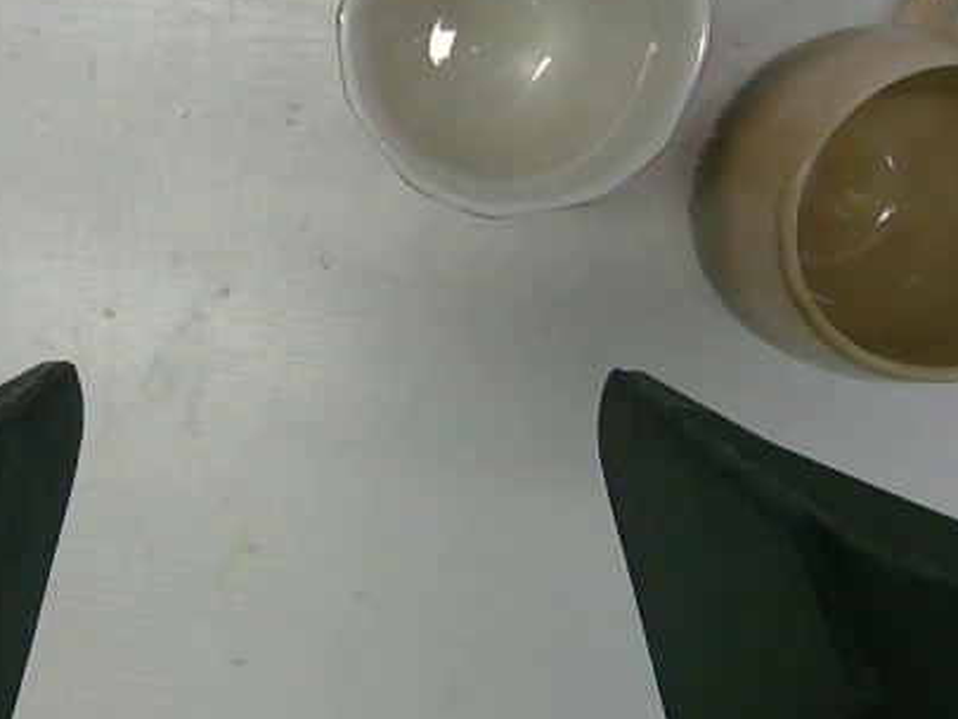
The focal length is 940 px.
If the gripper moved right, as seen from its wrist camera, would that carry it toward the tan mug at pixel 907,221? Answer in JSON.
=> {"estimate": "yes"}
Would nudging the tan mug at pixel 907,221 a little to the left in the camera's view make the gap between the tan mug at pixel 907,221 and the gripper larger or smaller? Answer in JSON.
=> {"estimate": "smaller"}
